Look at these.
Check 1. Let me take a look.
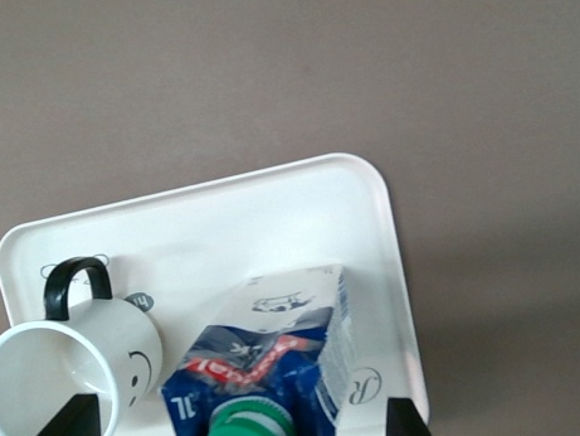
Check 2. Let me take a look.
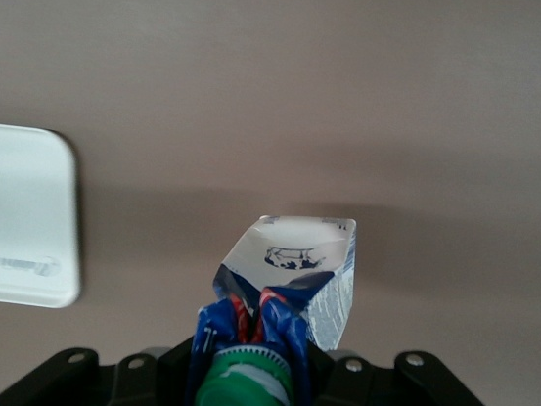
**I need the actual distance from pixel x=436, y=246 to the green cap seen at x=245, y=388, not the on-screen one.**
0.382 metres

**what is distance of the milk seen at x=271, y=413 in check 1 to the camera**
0.165 metres

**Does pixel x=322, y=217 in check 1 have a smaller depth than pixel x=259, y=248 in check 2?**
No

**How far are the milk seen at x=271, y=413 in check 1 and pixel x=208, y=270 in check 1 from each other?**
0.211 metres

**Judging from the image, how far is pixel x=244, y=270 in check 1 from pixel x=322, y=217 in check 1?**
0.071 metres

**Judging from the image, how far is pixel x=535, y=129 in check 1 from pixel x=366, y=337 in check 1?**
0.184 metres

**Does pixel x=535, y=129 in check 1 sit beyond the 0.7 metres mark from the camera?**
No

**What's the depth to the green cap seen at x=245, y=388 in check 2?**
0.102 metres

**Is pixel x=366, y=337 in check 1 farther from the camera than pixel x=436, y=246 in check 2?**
No

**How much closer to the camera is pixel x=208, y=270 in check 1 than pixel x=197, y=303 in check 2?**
0.108 metres

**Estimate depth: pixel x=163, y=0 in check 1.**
0.357 metres

